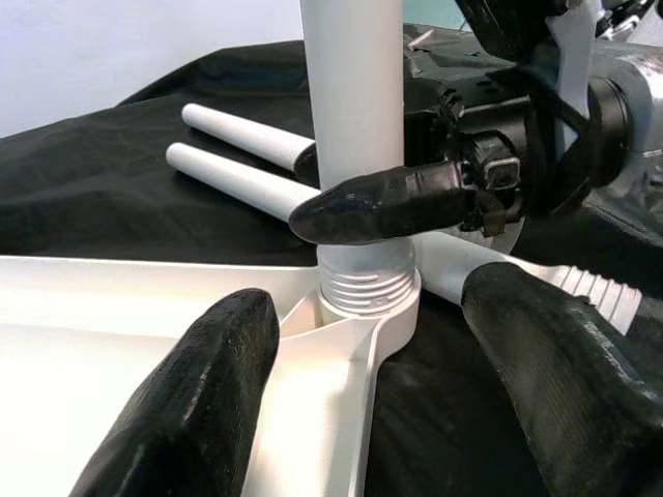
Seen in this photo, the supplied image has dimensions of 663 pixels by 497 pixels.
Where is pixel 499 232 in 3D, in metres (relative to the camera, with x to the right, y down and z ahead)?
(0.062, -0.006, 0.157)

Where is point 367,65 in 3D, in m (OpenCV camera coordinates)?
(0.011, -0.061, 0.139)

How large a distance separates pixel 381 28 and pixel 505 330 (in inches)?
4.05

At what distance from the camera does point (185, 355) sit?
69 millimetres

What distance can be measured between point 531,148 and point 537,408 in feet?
0.33

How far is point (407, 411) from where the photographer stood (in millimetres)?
185

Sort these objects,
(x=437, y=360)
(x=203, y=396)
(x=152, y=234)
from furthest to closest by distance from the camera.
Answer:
1. (x=152, y=234)
2. (x=437, y=360)
3. (x=203, y=396)

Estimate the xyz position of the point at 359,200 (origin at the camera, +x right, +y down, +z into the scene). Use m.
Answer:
(0.009, -0.017, 0.152)

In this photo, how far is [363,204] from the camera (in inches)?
5.96

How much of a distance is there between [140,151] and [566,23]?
13.17 inches

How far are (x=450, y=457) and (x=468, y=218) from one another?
0.10 metres

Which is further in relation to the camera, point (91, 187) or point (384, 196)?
point (91, 187)

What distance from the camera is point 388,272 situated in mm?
179

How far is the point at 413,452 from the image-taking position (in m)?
0.17

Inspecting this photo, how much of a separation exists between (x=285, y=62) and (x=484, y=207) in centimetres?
38.6

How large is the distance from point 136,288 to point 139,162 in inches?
6.67

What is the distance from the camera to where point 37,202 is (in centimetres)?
30.3

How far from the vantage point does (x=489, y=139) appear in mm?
147

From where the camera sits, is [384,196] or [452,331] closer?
[384,196]

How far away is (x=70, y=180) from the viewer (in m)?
0.32

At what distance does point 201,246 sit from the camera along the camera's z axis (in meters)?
0.27

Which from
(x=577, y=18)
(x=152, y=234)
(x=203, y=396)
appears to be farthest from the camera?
(x=152, y=234)

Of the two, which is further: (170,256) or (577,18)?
(170,256)
